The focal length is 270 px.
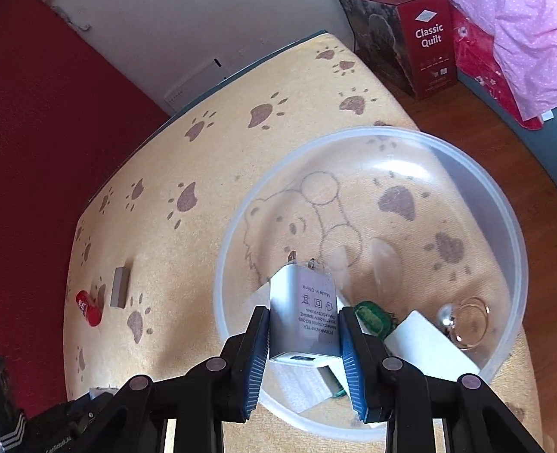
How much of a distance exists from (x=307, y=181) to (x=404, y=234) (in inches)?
4.08

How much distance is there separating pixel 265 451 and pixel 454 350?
6.69 inches

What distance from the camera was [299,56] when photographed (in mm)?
358

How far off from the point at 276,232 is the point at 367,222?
8.2 cm

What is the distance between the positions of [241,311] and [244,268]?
4.3cm

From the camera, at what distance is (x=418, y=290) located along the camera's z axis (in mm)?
161

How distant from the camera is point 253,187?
0.23 m

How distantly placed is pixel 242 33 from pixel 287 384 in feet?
5.20

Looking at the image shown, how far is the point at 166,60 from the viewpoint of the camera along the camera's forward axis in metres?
1.21

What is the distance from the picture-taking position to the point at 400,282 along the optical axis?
0.17m

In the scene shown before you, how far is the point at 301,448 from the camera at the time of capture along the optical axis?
15.1 cm

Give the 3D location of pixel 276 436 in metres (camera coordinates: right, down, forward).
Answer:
(-0.006, 0.166, 0.163)

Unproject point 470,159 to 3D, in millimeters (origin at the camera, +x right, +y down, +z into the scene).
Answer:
(130, -50, 144)

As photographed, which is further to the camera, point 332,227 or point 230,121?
point 230,121

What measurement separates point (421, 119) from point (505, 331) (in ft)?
3.85

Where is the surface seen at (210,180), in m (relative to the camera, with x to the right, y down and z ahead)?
(-0.084, -0.058, 0.318)

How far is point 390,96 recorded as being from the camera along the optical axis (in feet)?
0.80

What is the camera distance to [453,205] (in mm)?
170

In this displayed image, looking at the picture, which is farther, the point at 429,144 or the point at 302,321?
the point at 429,144

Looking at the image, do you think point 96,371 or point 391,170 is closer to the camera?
point 391,170

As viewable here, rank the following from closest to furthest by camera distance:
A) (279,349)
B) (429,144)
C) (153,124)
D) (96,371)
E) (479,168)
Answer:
(279,349), (479,168), (429,144), (96,371), (153,124)

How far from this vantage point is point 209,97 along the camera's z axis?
435 mm

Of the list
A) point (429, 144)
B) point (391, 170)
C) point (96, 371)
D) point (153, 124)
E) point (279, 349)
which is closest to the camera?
point (279, 349)
